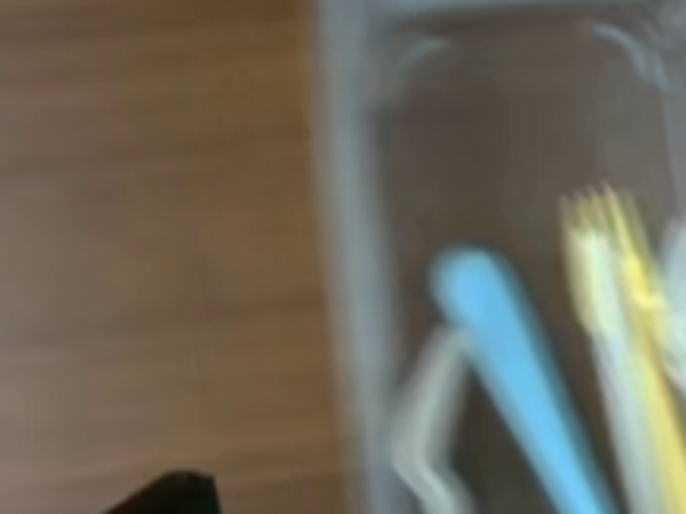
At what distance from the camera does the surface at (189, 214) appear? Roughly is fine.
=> 35 centimetres.
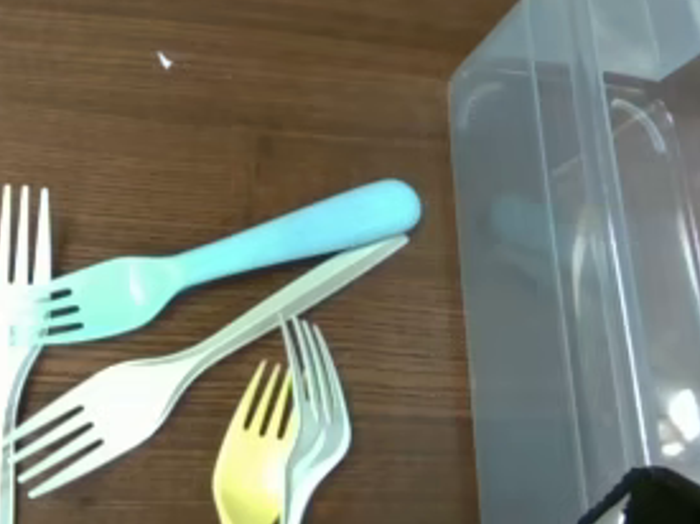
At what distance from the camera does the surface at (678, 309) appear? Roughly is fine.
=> 36 centimetres.
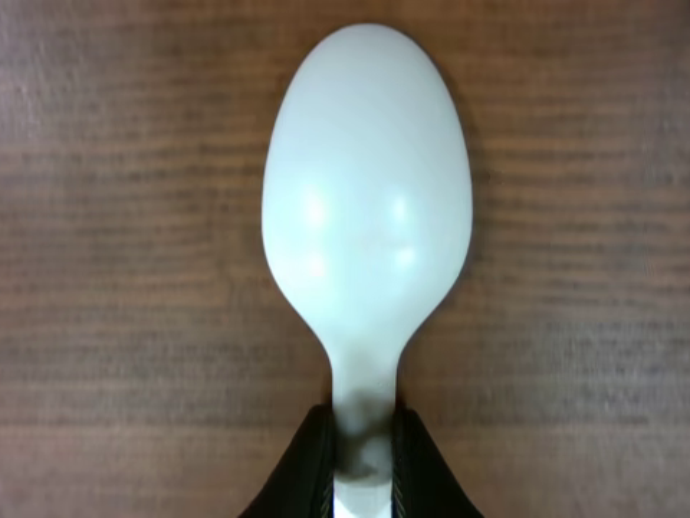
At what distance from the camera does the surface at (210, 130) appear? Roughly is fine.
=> 8 centimetres.
